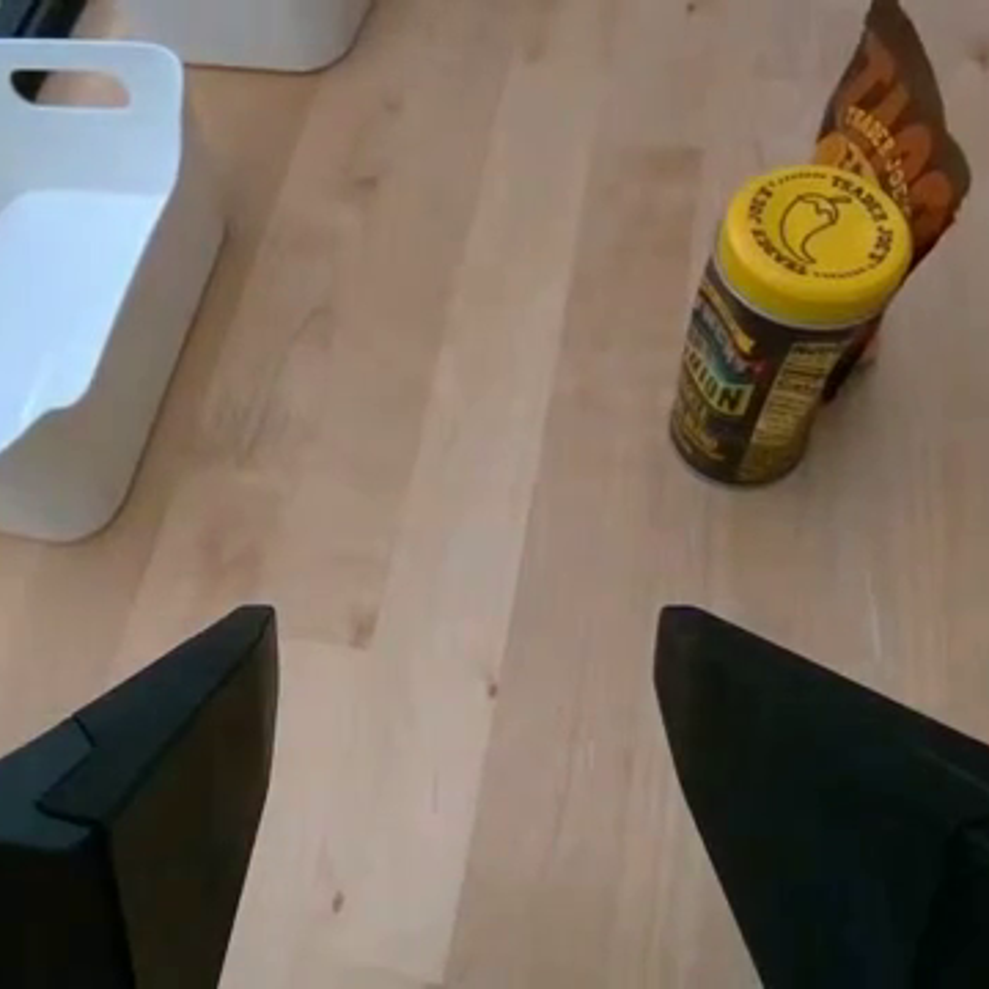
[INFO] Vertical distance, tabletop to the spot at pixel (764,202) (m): 0.109
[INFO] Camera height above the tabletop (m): 0.304
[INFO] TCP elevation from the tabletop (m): 0.197
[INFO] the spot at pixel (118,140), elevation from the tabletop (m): 0.037
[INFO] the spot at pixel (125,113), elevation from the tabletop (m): 0.051
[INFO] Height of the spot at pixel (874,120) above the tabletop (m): 0.098
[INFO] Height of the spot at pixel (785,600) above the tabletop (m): 0.000
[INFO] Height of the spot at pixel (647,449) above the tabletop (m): 0.000
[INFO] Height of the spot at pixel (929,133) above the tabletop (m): 0.112
